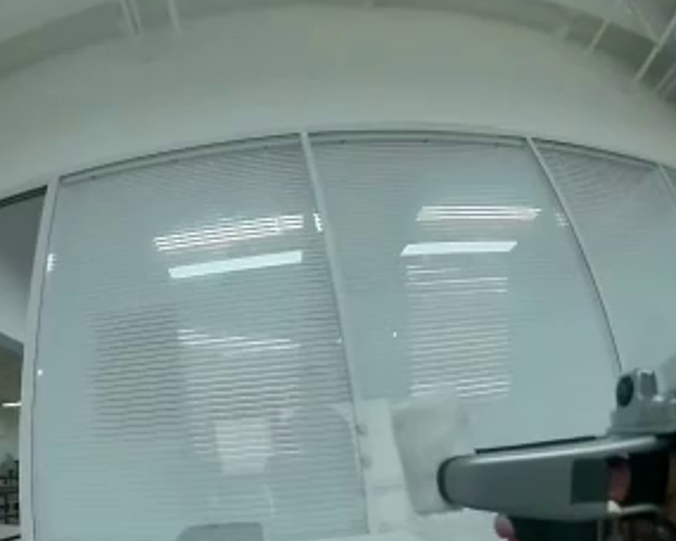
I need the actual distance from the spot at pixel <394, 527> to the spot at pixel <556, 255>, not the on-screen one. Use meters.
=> I get 1.131m.
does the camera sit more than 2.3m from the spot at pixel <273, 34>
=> no
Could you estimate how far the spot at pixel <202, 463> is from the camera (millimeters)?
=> About 850mm from the camera.
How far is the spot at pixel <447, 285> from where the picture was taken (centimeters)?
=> I'd say 123.1cm.
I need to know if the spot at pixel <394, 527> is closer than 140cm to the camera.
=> yes
